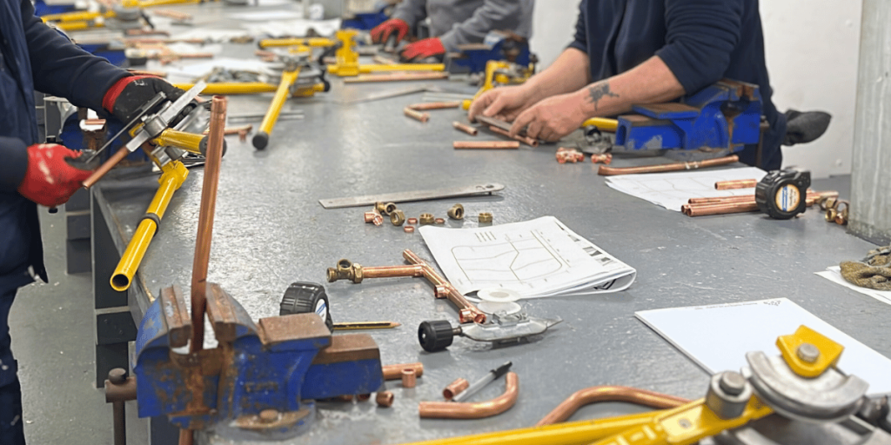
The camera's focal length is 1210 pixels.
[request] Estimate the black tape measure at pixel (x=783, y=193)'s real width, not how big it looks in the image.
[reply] roughly 0.07 m
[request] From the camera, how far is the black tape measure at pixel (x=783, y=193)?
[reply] roughly 1.84 m
